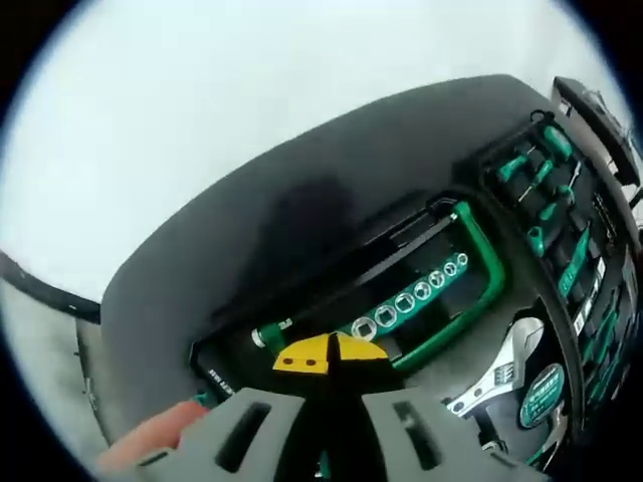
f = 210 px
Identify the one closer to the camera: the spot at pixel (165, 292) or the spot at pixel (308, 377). The spot at pixel (308, 377).
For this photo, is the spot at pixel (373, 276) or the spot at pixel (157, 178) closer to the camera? The spot at pixel (373, 276).
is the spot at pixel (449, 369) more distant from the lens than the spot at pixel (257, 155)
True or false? False.
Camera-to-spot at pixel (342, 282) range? 137 mm.
